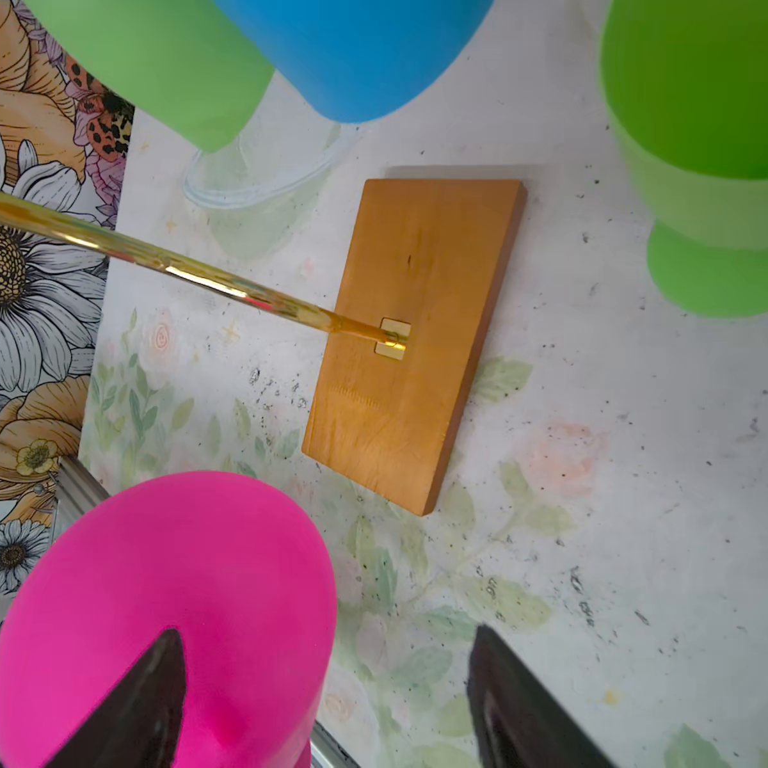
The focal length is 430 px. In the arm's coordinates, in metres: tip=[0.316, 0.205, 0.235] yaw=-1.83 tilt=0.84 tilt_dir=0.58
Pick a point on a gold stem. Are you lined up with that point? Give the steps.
Gold stem: at (190, 274)
Spot straight below the gripper: (551, 508)
Offset right in the image ≈ -0.098 m
Offset up in the image ≈ 0.108 m
Image right, in the arm's axes = (cos(yaw), sin(yaw)) = (cos(-1.83), sin(-1.83)) = (-0.256, -0.967)
Image up, in the arm's axes = (-sin(yaw), cos(yaw)) = (0.967, -0.256)
Move = offset right × image right + offset up × image up = -0.098 × (-0.256, -0.967) + 0.108 × (0.967, -0.256) = (0.130, 0.067) m
Target = tip + move = (0.316, 0.205) + (0.130, 0.067) = (0.446, 0.272) m
Length of the move = √(0.130² + 0.067²) = 0.146 m
Lined up (within 0.02 m)? 0.146 ≥ 0.02, so no
